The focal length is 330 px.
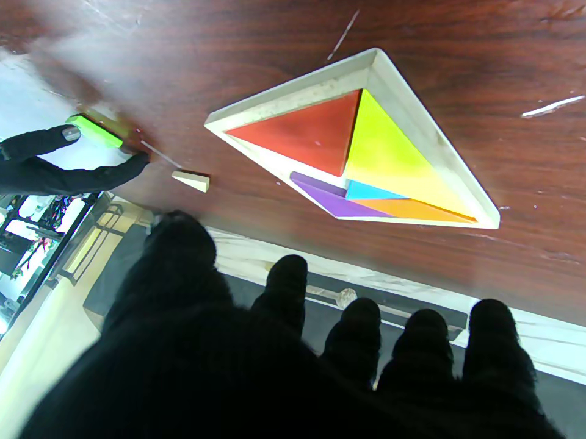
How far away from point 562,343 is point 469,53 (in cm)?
47.1

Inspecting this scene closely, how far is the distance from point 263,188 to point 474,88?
24.2cm

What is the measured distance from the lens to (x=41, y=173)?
0.363m

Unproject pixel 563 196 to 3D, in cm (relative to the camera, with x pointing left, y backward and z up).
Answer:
(-15.4, -17.6, 1.3)

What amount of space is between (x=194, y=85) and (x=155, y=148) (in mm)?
163

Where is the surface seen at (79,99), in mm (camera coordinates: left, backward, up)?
(191, -314, 108)

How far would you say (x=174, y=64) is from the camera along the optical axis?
205 millimetres

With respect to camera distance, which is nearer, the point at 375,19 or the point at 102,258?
the point at 375,19

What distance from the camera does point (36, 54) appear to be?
266mm

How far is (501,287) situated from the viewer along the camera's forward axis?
36.6 cm

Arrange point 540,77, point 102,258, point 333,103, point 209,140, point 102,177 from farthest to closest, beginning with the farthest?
point 102,258 → point 102,177 → point 209,140 → point 333,103 → point 540,77

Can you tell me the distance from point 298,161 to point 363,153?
2.31 inches

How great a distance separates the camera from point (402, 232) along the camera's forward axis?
0.325 meters

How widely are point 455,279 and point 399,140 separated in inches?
11.71

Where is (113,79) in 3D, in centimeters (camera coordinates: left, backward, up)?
(13.1, -25.3, 10.3)

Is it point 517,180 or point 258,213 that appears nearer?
point 517,180

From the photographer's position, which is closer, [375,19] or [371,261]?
[375,19]

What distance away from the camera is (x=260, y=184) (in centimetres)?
34.4

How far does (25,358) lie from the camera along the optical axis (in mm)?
812

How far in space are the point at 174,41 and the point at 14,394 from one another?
93.9 centimetres

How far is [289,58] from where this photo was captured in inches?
6.39

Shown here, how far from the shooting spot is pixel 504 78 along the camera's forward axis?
125 millimetres

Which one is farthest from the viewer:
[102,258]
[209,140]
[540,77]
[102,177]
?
[102,258]
